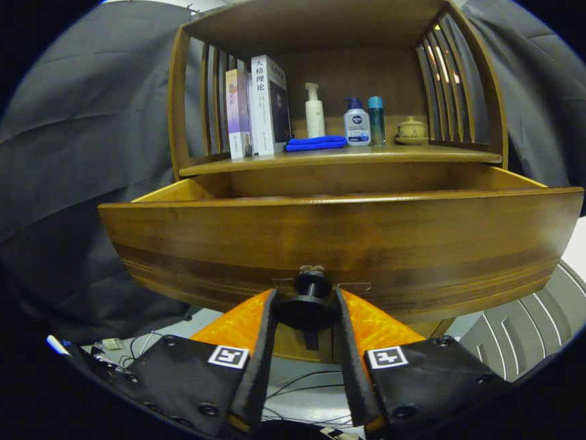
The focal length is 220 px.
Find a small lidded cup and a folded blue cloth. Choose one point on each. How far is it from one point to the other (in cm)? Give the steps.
Small lidded cup: at (412, 130), depth: about 46.1 cm
Folded blue cloth: at (317, 145), depth: about 45.2 cm
Difference across the image: about 23.3 cm
Depth difference = 46.1 - 45.2 = 0.9 cm
Distance = sqrt(difference across the image^2 + depth difference^2) = sqrt(23.3^2 + 0.9^2) = 23.3 cm
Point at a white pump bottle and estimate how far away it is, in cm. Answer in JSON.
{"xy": [314, 112], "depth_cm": 48.4}
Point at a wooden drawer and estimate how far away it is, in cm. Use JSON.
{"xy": [340, 237], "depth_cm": 14.1}
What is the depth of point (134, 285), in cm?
75.1
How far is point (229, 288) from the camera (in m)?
0.179
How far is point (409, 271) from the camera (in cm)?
14.3
